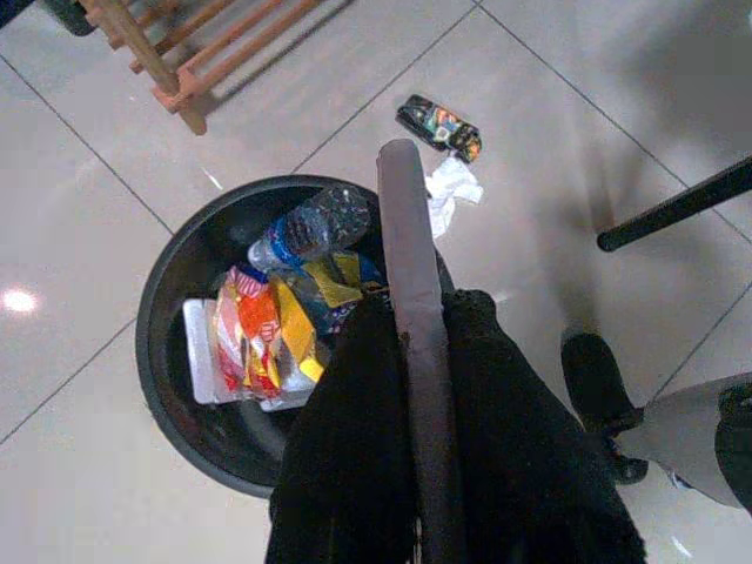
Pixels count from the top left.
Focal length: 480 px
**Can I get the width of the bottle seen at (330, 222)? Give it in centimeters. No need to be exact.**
About 4 centimeters, judging by the image.

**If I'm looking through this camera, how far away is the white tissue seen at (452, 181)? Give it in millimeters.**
Approximately 662 millimeters.

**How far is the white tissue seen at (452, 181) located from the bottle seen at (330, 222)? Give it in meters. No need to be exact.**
It comes to 0.32 meters.

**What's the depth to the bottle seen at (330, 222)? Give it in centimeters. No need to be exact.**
Looks like 39 centimeters.

